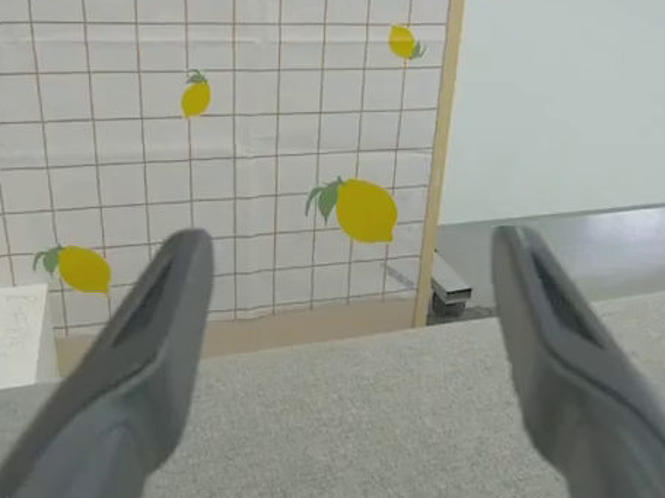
1. Can you tell if pixel (79, 162) is closer to the camera than pixel (616, 28)? Reply YES or NO.
YES
2. am i right that pixel (597, 169) is further from camera than pixel (448, 423)
Reply YES or NO.
YES
3. Depth order question: does pixel (340, 494) come after pixel (76, 144) going away from the camera? Reply YES or NO.
NO
4. Quick one: depth of pixel (356, 424)?
314 mm
5. Estimate the real-world distance between pixel (76, 144) and pixel (448, 423).
573 mm
